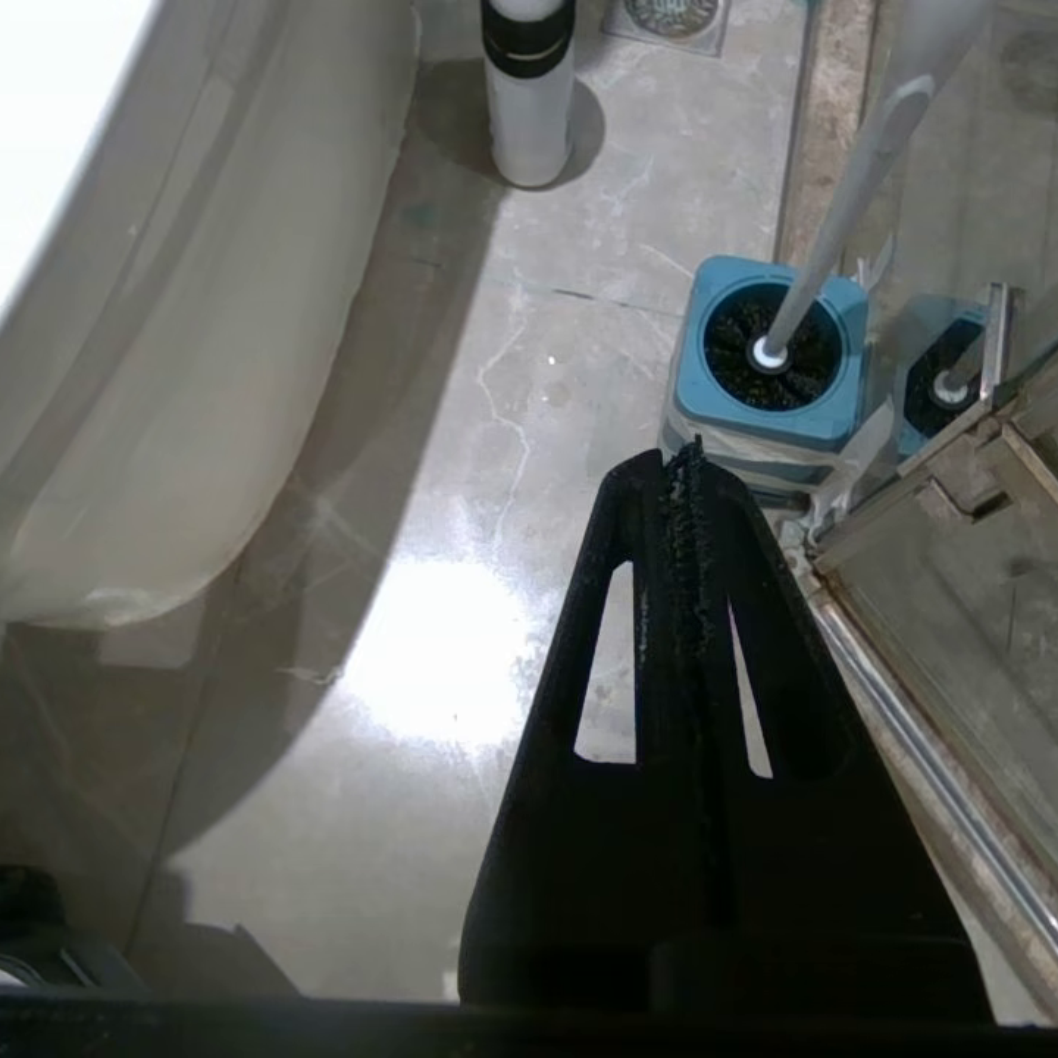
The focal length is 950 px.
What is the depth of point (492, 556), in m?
0.674
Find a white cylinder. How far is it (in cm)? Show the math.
Location: (519, 83)
Edges: (488, 94), (572, 94)
Size in pixels = 572 - 488 = 84 px
Real size ≈ 5.8 cm
Depth = focal length × real size / size in pixels = 950 × 5.8 / 84 = 65.6 cm
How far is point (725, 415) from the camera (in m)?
0.516
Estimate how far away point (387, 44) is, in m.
0.675
